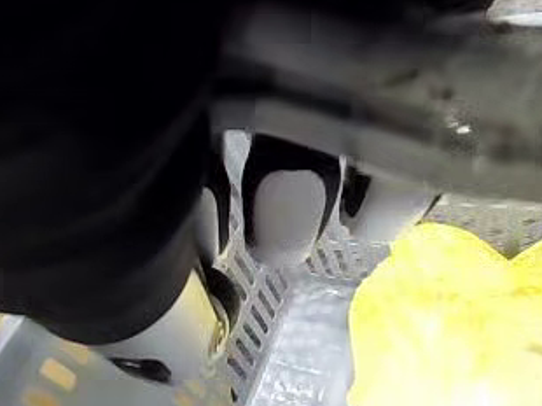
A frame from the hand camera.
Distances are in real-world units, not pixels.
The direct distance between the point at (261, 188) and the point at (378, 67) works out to 1.2 in.
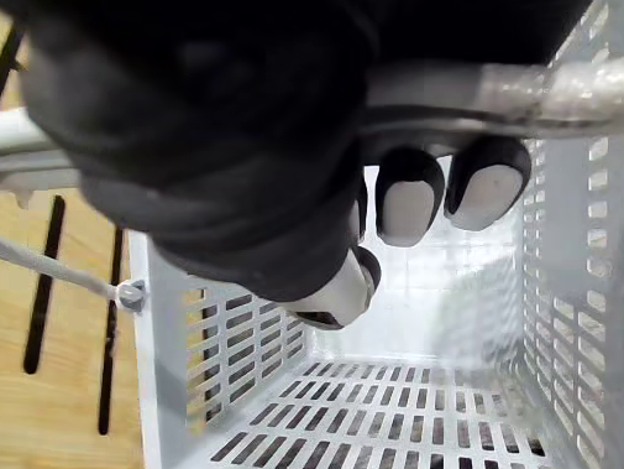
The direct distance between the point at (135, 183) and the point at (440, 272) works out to 14.1 in.
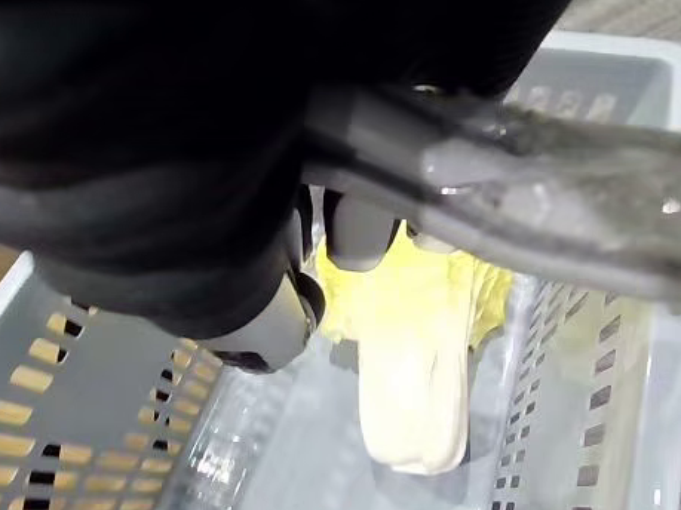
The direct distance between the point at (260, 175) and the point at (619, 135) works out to 2.0 in.
